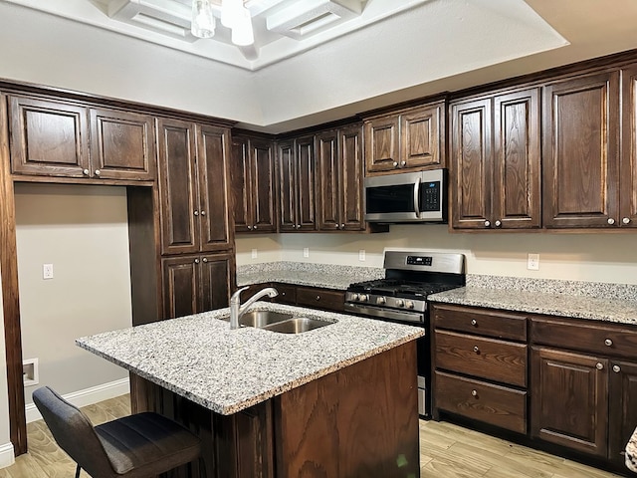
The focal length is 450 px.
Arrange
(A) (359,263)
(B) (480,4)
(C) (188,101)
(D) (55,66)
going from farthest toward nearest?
(A) (359,263), (C) (188,101), (D) (55,66), (B) (480,4)

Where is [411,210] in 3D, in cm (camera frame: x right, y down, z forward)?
(73, -22, 351)

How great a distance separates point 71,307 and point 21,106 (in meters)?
1.57

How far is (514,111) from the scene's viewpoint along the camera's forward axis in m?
3.00

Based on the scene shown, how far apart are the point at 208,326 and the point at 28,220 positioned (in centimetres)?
192

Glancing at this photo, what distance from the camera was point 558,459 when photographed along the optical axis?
270 cm

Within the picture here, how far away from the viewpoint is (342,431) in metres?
1.83

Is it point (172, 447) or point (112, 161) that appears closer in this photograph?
point (172, 447)

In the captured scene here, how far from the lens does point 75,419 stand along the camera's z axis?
149cm

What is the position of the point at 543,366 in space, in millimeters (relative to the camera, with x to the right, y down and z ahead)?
(1354, 768, 2691)

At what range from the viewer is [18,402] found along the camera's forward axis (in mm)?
2924

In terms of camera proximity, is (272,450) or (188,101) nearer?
(272,450)

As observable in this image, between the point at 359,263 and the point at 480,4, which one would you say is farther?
the point at 359,263

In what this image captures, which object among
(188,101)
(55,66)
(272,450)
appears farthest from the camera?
(188,101)

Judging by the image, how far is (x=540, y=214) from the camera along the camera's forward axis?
9.60ft

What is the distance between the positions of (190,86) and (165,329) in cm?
211

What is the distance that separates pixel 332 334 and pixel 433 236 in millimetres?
1976

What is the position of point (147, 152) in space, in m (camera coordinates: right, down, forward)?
(-1.34, -0.68, 3.52)

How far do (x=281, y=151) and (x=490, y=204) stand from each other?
90.2 inches

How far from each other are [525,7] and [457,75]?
62 centimetres

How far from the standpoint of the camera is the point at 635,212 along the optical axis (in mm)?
2562

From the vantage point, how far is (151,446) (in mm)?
1706

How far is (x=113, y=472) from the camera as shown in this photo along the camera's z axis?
1.54 meters
